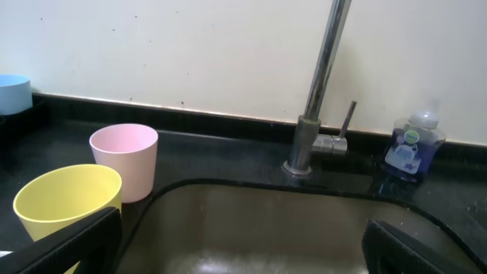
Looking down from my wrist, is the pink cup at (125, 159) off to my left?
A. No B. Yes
B.
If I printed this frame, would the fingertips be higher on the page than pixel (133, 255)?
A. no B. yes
B.
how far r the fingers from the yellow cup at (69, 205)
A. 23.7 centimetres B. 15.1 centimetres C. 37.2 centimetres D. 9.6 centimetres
A.
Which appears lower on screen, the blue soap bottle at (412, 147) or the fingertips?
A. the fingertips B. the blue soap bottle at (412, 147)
A.
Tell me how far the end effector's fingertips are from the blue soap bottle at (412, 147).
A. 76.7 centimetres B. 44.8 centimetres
B.
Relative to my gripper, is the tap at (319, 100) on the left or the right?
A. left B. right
B.
